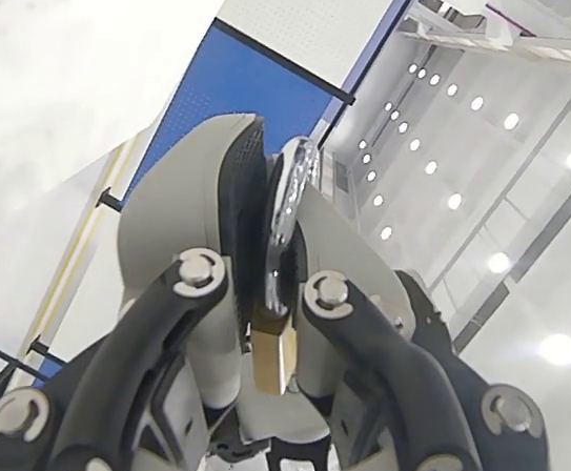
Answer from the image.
Depth-wise, which is further back, point (24, 240) or point (25, 288)? Reply in plain English.
I think point (25, 288).
Depth-wise, which is further back, point (108, 50) or point (223, 58)? Reply in plain English.
I think point (223, 58).
Depth-wise, which is further back, point (17, 155) or point (185, 2)? Reply in plain English.
I think point (185, 2).
